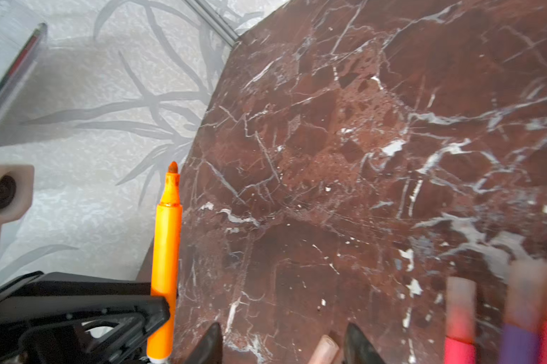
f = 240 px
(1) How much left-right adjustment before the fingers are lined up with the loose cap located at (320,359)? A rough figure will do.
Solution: Right: 4 cm
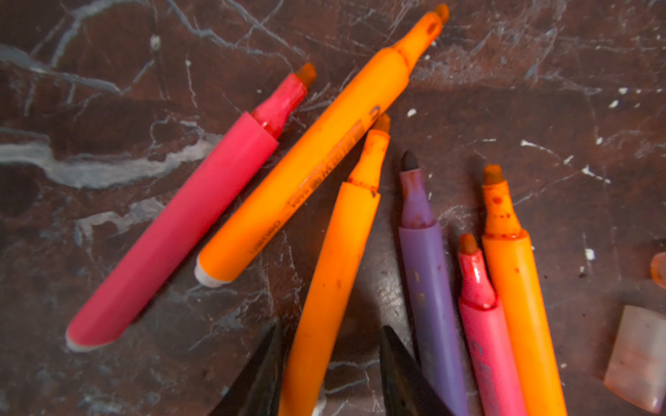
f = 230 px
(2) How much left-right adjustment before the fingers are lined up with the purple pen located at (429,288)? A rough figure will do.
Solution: Right: 4 cm
